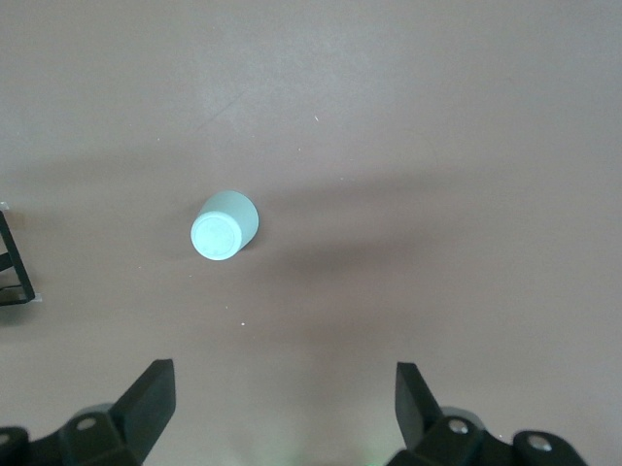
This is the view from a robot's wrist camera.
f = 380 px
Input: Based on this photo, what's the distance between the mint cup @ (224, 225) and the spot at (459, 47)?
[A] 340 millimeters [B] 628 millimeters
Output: A
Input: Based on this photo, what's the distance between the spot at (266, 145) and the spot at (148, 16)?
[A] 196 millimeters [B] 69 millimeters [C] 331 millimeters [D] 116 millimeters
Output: A
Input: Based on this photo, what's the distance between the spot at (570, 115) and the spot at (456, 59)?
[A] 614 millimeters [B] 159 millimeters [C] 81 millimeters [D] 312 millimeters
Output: B
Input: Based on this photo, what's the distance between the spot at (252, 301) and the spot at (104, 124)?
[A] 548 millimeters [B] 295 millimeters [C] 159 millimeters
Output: B
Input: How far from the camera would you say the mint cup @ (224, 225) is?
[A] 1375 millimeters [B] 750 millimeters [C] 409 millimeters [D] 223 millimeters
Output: C
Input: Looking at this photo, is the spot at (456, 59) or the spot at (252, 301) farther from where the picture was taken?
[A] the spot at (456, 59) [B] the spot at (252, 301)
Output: B
